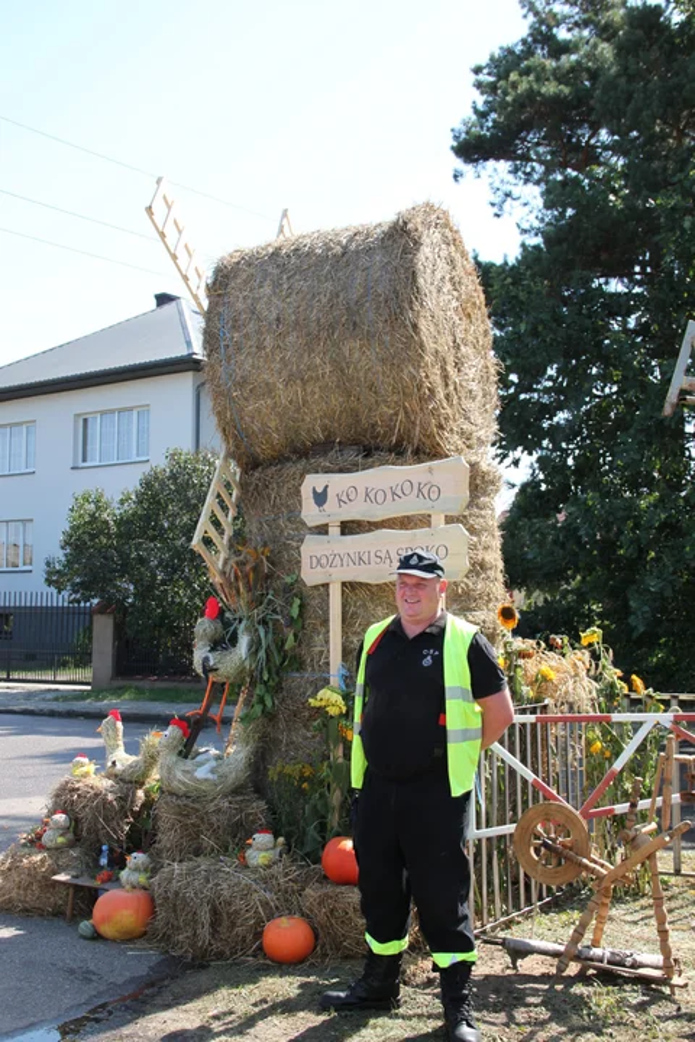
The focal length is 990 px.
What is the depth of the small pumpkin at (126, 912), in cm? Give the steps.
Opposite edges: (92, 914), (153, 914)
Physical span ~ 31.0 cm
Span in the image = 153 - 92 = 61 px
Depth = focal length * physical span / span in the image = 990 * 31.0 / 61 = 503.1 cm
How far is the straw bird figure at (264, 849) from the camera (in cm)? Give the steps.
Opposite edges: (244, 849), (285, 849)
Physical span ~ 20.6 cm
Span in the image = 285 - 244 = 41 px
Depth = focal length * physical span / span in the image = 990 * 20.6 / 41 = 497.4 cm
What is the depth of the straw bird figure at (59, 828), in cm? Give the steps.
Opposite edges: (57, 811), (57, 849)
Physical span ~ 21.7 cm
Span in the image = 849 - 811 = 38 px
Depth = focal length * physical span / span in the image = 990 * 21.7 / 38 = 565.3 cm
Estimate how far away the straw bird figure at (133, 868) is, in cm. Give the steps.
Opposite edges: (135, 852), (135, 889)
Physical span ~ 19.9 cm
Span in the image = 889 - 852 = 37 px
Depth = focal length * physical span / span in the image = 990 * 19.9 / 37 = 532.5 cm
